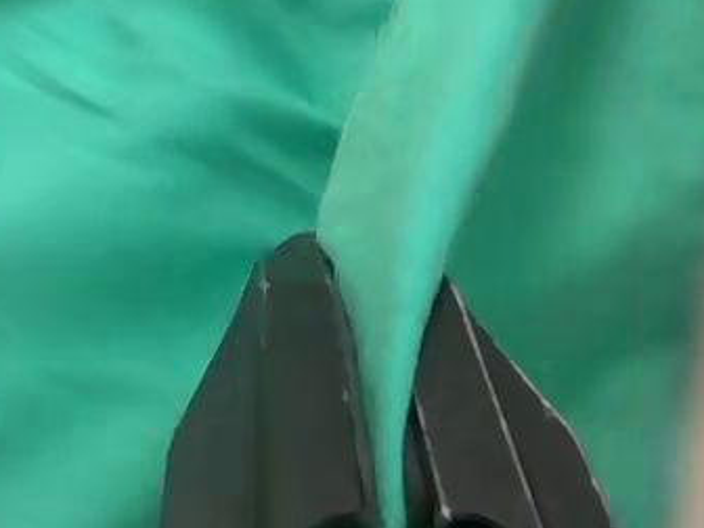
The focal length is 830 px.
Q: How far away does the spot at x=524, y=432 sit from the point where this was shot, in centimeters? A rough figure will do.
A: 7 cm.
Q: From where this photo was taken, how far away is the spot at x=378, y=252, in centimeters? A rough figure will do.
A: 8 cm.
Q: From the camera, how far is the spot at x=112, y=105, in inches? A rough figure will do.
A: 9 in.
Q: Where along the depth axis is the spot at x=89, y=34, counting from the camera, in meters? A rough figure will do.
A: 0.25 m.
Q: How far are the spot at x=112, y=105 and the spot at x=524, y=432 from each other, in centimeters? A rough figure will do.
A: 19 cm.
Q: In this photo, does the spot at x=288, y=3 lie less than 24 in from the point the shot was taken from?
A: Yes.
